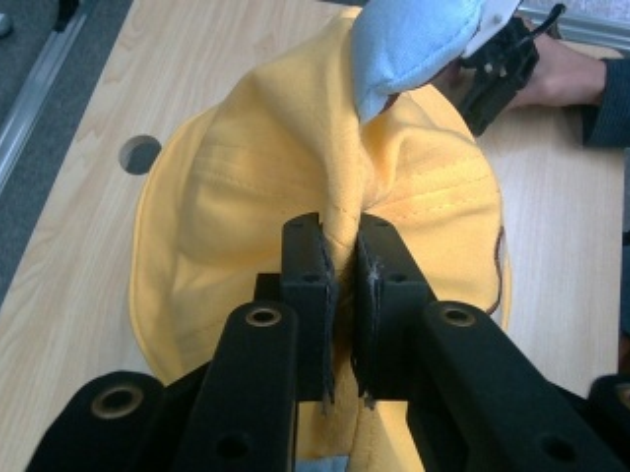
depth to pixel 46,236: 0.447 metres.
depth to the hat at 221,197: 0.156 metres.
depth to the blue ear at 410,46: 0.094 metres.
